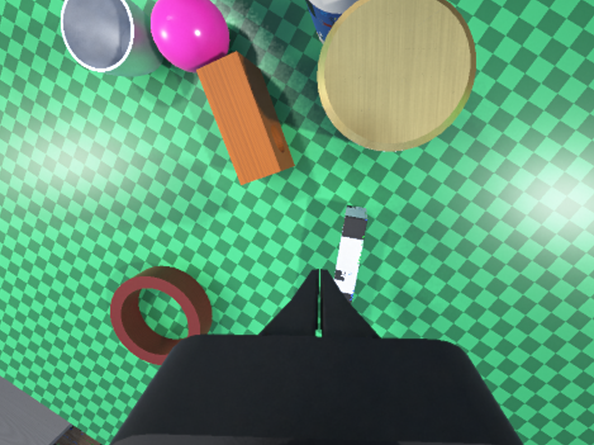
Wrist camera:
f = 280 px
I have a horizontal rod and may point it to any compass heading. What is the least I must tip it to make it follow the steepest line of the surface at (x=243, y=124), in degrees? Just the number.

0

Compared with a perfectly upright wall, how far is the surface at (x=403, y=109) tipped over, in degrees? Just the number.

90

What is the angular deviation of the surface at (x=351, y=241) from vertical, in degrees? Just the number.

90

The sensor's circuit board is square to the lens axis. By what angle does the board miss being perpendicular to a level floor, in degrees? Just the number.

70

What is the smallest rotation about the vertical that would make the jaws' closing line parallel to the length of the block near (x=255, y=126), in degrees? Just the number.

70

